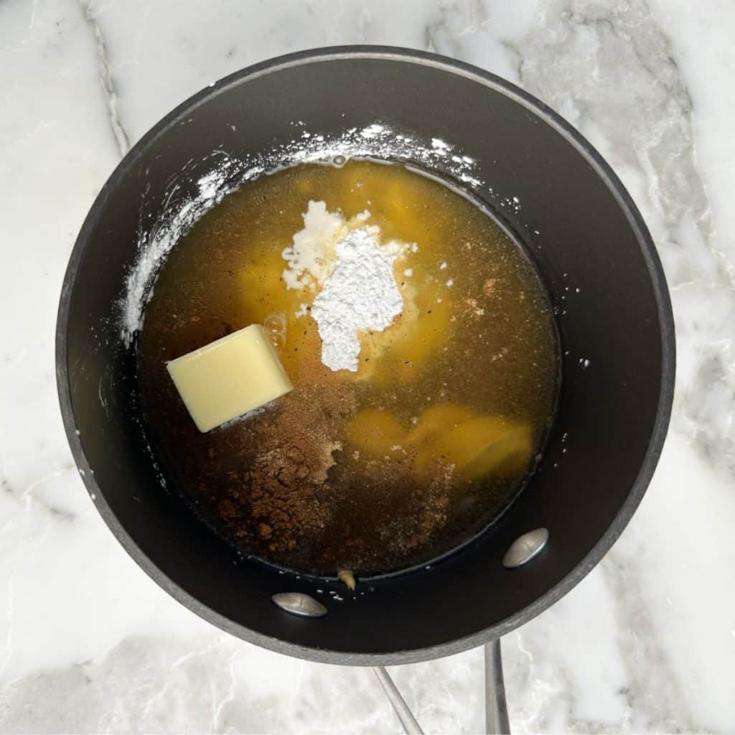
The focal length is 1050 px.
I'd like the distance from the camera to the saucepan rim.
13.6 in
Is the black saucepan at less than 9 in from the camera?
Nope
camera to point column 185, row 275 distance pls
15.8 in
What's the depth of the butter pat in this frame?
14.8 in
